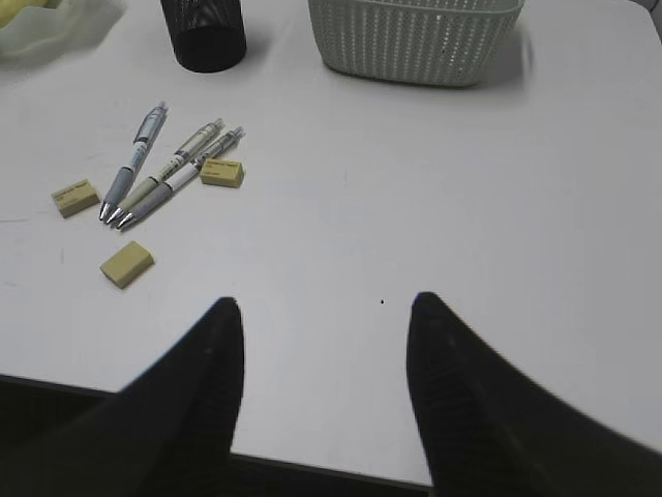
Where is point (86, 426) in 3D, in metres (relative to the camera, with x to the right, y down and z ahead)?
(-0.034, 0.027, 0.070)

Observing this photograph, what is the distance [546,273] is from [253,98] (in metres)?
0.310

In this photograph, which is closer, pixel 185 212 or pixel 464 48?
pixel 185 212

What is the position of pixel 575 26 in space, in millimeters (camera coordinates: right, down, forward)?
(271, -227, 572)

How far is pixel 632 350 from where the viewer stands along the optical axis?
34.4cm

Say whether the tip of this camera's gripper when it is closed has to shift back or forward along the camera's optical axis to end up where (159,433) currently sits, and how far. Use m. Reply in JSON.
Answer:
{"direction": "back", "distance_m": 0.053}

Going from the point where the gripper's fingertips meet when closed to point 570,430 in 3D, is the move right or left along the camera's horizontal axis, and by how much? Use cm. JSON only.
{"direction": "right", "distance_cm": 3.3}

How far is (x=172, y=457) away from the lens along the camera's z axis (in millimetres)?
68

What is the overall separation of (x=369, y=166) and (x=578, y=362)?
8.72 inches

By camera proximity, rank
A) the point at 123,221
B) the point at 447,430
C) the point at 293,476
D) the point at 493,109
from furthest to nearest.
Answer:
1. the point at 493,109
2. the point at 123,221
3. the point at 293,476
4. the point at 447,430

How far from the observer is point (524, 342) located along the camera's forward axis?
0.348 metres

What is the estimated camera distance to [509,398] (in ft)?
0.254

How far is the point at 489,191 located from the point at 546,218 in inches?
1.96

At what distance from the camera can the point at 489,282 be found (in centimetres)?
37.6

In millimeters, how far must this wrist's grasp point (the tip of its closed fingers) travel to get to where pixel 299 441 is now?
217

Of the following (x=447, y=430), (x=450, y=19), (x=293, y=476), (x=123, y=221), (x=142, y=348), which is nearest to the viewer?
(x=447, y=430)

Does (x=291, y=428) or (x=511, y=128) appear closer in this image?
(x=291, y=428)

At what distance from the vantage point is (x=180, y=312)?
36.2 cm

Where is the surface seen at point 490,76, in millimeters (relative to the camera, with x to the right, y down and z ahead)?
(161, -157, 521)

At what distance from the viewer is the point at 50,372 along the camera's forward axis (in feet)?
1.103

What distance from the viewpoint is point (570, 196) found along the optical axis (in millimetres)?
425

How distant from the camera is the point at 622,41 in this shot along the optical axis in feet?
1.818

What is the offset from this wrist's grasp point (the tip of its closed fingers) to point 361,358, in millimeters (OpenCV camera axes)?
(20, 61, 220)

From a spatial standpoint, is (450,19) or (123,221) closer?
(123,221)

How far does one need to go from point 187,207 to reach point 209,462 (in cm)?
34.6

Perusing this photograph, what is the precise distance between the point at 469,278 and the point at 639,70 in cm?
32.6

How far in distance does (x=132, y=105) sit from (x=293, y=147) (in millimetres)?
166
